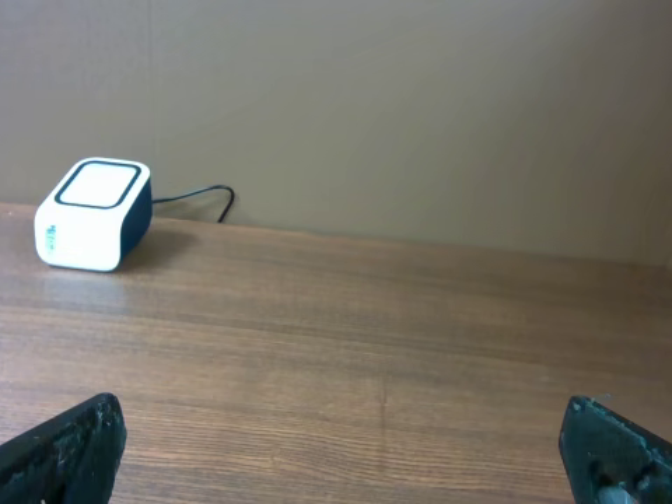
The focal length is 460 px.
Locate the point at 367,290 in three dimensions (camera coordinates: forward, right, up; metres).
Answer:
(0.512, 0.036, -0.043)

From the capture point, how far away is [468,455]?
320mm

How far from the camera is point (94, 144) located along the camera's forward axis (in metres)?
0.595

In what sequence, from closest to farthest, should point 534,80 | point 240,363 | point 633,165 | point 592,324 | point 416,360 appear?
1. point 240,363
2. point 416,360
3. point 592,324
4. point 534,80
5. point 633,165

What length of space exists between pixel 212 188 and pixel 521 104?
41.7 cm

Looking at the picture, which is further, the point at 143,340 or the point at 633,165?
the point at 633,165

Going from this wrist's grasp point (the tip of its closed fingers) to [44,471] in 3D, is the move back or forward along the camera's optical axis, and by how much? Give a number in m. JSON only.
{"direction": "back", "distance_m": 0.024}

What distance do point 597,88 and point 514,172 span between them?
0.139m

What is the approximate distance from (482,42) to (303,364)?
428mm

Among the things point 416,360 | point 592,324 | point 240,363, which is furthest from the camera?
point 592,324

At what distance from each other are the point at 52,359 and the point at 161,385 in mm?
94

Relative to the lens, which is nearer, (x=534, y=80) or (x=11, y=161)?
(x=534, y=80)

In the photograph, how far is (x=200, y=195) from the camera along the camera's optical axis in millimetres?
623

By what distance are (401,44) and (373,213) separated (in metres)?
0.218

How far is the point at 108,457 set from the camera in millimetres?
90

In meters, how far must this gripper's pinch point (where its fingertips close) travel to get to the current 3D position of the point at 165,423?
0.267

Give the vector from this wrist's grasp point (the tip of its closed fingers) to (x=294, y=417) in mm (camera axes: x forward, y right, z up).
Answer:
(239, -31, -87)

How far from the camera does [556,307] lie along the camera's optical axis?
20.68 inches

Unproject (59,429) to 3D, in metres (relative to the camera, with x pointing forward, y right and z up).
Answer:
(0.076, -0.046, -0.030)

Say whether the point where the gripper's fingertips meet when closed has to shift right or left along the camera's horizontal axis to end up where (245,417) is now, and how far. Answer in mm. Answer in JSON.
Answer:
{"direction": "left", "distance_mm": 66}

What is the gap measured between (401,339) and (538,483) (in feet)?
0.552

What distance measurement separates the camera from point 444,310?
492 millimetres

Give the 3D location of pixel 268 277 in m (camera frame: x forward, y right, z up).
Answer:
(0.514, -0.076, -0.029)

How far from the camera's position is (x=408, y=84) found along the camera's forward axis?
0.558 m

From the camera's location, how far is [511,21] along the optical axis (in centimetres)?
52.6

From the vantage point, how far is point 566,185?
61.1 cm

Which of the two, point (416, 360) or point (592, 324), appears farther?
point (592, 324)
